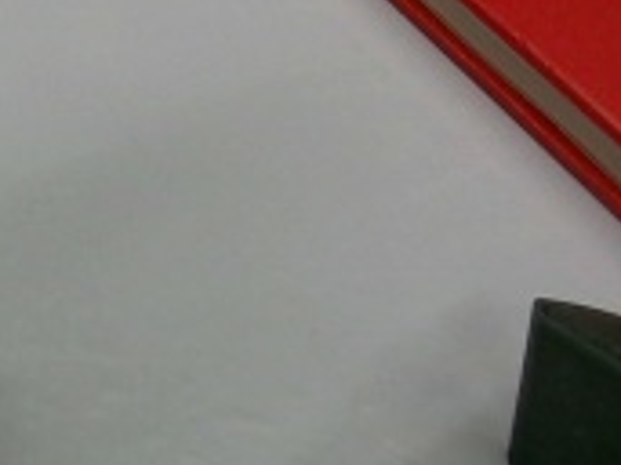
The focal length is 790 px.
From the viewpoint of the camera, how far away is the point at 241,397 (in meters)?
0.11

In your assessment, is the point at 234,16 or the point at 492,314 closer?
the point at 492,314

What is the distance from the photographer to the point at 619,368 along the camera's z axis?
0.258 feet

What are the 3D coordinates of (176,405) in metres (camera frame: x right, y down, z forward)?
(-0.018, 0.023, 0.104)

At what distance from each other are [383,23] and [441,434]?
78 mm

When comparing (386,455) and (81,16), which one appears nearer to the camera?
(386,455)

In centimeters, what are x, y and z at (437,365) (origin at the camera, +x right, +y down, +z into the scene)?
(1.7, 1.9, 11.5)

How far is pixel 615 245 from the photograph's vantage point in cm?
13.1

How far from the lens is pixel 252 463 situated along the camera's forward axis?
4.00 inches

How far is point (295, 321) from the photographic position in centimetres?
11.5

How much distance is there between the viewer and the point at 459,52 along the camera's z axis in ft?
0.48

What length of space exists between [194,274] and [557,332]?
0.05 meters

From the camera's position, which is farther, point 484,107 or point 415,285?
point 484,107

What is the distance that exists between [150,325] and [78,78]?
4.9 cm

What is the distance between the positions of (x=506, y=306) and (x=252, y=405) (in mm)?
41

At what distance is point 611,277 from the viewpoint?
12.8 cm

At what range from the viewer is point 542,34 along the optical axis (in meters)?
0.14

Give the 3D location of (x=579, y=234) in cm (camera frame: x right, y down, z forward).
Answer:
(4.0, 0.1, 13.1)

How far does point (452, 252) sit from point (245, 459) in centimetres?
4.6

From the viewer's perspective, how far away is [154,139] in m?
0.13

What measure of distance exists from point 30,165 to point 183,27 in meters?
0.04
